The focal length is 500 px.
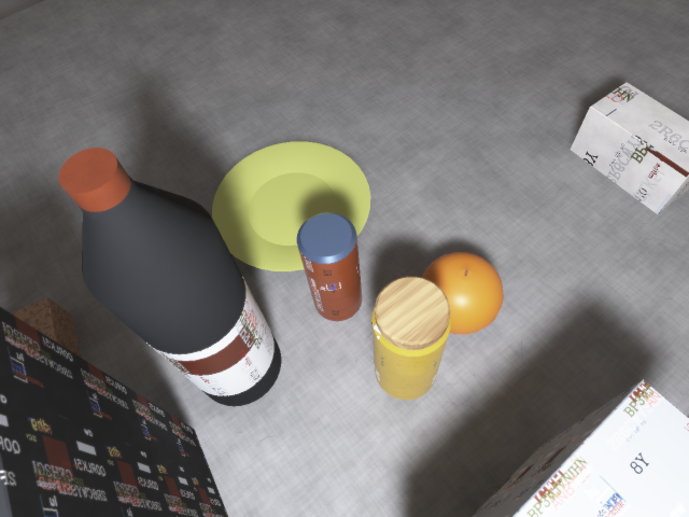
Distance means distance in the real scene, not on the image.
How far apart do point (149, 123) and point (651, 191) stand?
65.0 centimetres

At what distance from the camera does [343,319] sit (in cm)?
53.5

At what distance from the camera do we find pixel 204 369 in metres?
0.402

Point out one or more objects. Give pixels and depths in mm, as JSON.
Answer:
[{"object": "bottle", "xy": [170, 279], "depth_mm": 298}, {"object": "plate", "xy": [284, 199], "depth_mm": 623}, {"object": "jar", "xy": [409, 335], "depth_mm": 366}, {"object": "can", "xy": [332, 264], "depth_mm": 431}]

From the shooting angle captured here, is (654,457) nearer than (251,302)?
Yes

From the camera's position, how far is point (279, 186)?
634 mm

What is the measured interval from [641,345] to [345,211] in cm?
34.4

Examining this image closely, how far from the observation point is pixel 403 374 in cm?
42.0

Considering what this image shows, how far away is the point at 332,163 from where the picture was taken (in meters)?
0.637

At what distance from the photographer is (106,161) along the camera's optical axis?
0.850 feet

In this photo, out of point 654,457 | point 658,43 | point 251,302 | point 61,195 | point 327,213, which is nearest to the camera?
point 654,457

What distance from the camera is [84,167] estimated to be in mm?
258

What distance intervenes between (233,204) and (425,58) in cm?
36.3

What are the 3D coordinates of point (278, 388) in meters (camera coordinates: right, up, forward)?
(-0.067, -0.131, 0.510)

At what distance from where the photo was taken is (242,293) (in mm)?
381

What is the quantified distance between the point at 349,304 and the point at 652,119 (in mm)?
395

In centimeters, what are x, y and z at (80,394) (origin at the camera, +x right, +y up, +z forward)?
(-14.8, -7.6, 28.2)

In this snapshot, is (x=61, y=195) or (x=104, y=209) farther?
(x=61, y=195)
